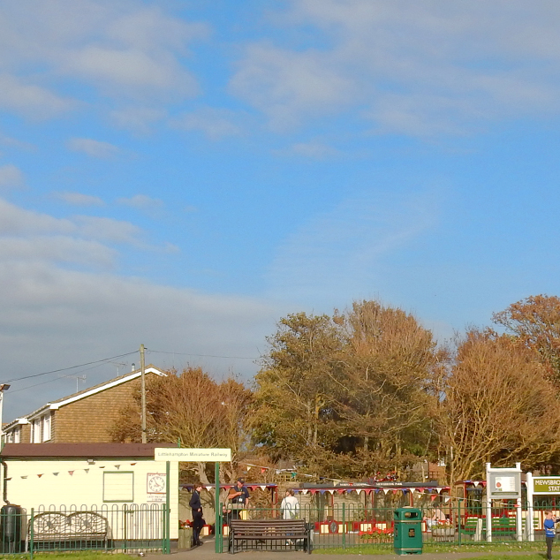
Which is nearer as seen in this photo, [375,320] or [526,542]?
[526,542]

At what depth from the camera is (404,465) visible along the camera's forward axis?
47.8 meters

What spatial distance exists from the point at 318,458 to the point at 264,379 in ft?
26.3

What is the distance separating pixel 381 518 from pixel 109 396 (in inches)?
1319

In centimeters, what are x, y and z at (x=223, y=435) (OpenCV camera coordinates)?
(-334, 917, 5553)

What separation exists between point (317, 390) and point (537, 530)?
22.8 meters

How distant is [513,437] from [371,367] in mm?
7770

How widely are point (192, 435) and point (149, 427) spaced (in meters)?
3.37

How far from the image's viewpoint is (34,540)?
2293 cm

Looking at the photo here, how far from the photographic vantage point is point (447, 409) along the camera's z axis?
46.5 meters

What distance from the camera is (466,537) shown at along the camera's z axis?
2720 cm

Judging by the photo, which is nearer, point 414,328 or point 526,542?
point 526,542

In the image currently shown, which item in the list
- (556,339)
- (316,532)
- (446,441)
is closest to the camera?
(316,532)

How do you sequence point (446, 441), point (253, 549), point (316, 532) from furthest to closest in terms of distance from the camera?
point (446, 441), point (316, 532), point (253, 549)

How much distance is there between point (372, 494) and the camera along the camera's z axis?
33.5 m

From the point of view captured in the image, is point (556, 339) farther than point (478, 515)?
Yes

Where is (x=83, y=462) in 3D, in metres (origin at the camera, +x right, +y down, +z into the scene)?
(-5.36, 4.98, 25.87)

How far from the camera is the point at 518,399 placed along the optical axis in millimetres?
45613

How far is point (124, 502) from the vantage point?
25611 millimetres

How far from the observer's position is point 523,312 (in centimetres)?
6084

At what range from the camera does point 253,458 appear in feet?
177

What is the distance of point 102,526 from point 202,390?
31.1 meters

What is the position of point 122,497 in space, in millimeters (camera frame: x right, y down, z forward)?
(-4292, 5934, 25815)
